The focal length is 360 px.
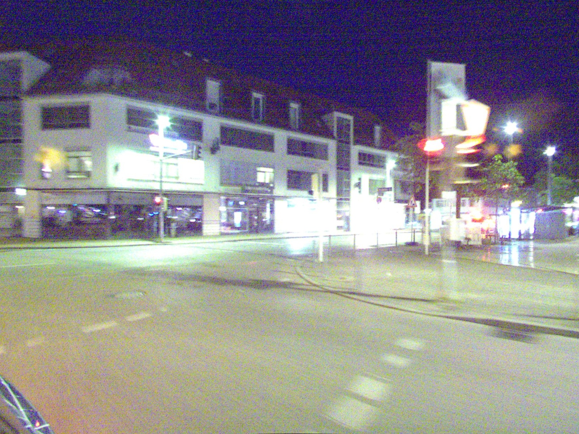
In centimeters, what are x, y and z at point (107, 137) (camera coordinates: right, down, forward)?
(-1292, -549, 2601)

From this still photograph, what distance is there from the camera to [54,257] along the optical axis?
1613cm

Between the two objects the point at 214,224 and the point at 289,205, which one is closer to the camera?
the point at 214,224

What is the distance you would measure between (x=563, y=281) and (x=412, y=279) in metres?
3.28

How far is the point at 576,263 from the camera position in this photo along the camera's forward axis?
11895mm

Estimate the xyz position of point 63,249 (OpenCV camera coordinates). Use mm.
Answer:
(-12839, 1815, 20876)

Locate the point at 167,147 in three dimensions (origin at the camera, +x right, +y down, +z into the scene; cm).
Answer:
(-965, -534, 2875)

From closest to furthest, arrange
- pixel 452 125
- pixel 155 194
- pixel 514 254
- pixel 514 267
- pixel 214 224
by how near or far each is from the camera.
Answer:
pixel 452 125, pixel 514 267, pixel 514 254, pixel 155 194, pixel 214 224

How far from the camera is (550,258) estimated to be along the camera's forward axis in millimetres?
13715

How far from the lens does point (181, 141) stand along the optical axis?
1160 inches

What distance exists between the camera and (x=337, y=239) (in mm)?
33385

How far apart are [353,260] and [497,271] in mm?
5443

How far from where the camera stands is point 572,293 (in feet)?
21.8

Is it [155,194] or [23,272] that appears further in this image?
[155,194]

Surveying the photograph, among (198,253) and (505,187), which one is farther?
(505,187)

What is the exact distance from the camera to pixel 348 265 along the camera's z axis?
12.4 metres

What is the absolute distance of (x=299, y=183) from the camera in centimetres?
3804

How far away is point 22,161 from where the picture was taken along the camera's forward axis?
27238 mm

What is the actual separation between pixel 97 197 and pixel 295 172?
61.0ft

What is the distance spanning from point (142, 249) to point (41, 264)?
883 centimetres

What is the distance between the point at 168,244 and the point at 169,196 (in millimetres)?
5143

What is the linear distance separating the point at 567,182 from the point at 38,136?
150 feet

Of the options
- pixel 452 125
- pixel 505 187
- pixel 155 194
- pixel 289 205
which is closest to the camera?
pixel 452 125
